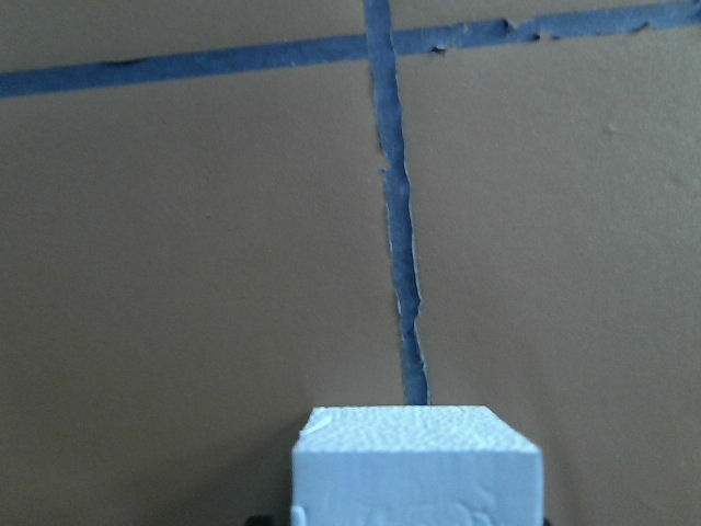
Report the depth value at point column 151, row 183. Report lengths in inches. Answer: 7.3 inches.
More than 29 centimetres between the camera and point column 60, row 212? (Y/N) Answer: N
